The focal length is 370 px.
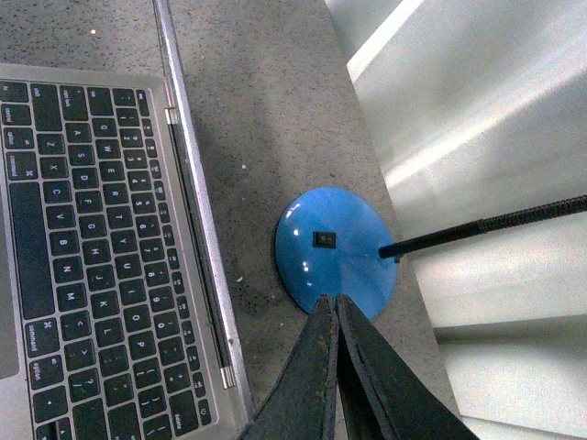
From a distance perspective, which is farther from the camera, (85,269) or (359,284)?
(359,284)

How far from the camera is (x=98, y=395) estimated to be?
0.766 feet

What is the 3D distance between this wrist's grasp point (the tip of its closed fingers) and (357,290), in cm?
25.0

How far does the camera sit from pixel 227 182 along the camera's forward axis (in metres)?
0.335

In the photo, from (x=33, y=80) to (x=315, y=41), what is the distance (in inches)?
12.40

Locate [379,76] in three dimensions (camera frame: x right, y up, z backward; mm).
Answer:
(103, 179, -440)

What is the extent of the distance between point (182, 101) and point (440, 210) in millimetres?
313

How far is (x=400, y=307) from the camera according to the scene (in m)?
0.391

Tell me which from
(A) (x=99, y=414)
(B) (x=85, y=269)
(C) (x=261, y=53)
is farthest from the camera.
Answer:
(C) (x=261, y=53)

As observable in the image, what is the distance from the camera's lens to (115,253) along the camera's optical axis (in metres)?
0.264

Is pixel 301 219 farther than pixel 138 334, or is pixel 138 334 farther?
pixel 301 219

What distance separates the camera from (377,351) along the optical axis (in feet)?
0.245

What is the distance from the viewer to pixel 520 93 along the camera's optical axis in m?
0.300

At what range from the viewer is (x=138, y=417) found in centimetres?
24.0

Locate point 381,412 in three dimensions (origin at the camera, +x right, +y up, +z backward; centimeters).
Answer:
(1.5, -3.3, -6.3)

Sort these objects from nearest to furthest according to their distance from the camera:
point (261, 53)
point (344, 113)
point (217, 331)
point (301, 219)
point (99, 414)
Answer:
1. point (99, 414)
2. point (217, 331)
3. point (301, 219)
4. point (261, 53)
5. point (344, 113)

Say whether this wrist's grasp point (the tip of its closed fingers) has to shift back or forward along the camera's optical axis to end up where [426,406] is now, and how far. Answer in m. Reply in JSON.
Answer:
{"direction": "back", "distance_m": 0.039}

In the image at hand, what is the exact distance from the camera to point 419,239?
31.9cm

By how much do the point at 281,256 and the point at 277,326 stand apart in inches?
2.41

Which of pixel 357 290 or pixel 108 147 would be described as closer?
pixel 108 147

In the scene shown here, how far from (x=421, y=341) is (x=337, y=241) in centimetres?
15.4

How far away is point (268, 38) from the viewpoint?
0.421 m

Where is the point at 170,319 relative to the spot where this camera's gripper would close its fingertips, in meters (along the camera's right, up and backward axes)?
(-0.099, -0.048, -0.168)

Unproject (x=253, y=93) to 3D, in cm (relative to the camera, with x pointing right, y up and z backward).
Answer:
(-4.3, 13.7, -38.3)

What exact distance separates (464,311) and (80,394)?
0.342 meters

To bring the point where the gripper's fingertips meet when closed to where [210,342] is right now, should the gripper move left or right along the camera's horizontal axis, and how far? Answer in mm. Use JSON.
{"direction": "left", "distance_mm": 71}

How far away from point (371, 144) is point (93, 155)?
0.305m
